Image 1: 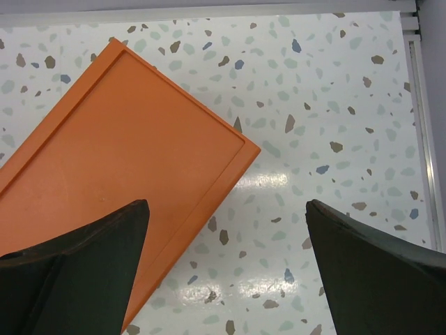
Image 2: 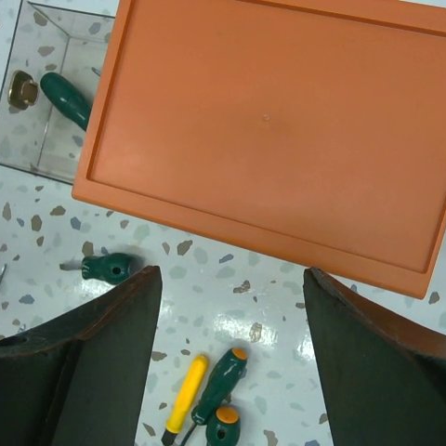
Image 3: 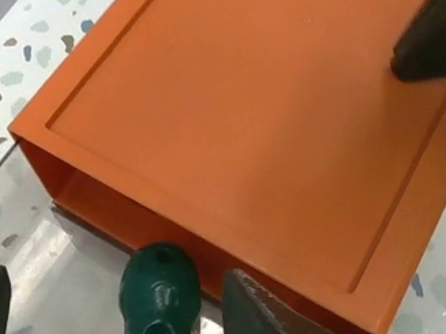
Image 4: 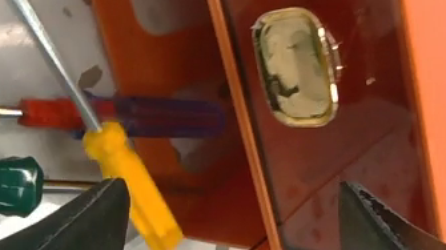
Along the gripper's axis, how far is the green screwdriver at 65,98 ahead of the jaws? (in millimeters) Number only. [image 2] 258
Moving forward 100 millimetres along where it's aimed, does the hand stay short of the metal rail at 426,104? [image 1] Yep
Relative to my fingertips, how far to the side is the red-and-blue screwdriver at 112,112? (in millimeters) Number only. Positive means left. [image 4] 54
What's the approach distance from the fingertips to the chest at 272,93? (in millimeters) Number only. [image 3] 95
